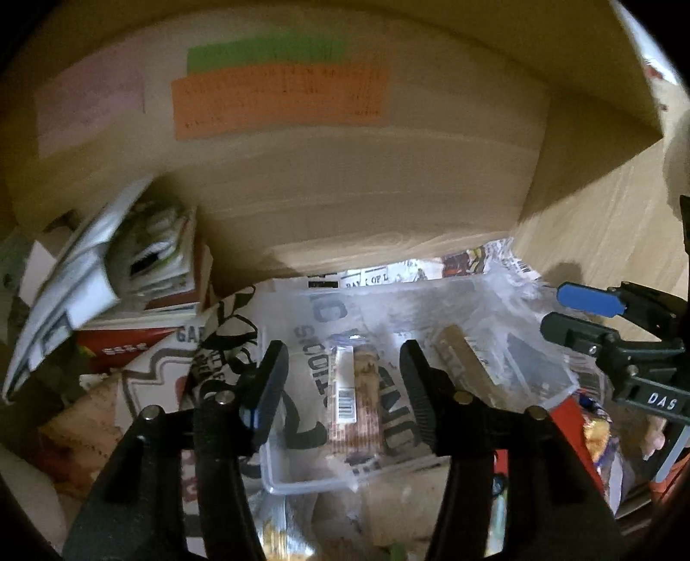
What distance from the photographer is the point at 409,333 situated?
0.964 ft

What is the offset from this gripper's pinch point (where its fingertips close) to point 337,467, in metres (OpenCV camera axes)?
(-0.005, 0.113, 0.039)

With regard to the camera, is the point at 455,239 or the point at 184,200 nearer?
the point at 184,200

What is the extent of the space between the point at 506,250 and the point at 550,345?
0.713 feet

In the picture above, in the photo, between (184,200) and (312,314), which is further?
(312,314)

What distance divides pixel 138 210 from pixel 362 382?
259 mm

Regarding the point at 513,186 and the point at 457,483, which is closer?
the point at 457,483

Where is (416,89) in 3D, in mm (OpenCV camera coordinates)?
(78, -203, 225)

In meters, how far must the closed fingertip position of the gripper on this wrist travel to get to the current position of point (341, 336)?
0.161

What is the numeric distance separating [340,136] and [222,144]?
0.117 m

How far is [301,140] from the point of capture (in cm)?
23.2

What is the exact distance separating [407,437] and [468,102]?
372mm

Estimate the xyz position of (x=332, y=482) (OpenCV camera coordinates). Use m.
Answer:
(-0.007, 0.114, 0.116)

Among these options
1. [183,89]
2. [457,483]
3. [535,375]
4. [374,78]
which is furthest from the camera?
[535,375]

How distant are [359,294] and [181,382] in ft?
0.791

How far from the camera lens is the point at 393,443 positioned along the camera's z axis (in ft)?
0.638

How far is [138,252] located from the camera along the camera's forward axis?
14.8cm

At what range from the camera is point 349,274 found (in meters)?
0.355

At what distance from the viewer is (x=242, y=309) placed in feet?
0.843

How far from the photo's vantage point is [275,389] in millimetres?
95

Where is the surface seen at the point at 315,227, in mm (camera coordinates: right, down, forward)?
(-33, -59, 303)

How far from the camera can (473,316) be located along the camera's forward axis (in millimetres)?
321

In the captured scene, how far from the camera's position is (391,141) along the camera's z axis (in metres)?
0.261

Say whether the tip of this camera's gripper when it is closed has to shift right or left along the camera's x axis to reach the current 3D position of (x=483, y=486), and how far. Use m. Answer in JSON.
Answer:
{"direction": "right", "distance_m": 0.033}

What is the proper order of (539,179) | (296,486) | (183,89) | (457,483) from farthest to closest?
(539,179) → (183,89) → (296,486) → (457,483)

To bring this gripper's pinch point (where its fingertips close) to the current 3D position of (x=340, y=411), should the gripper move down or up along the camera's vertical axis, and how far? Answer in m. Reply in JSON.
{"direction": "down", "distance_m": 0.072}

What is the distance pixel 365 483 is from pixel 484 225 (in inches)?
16.23
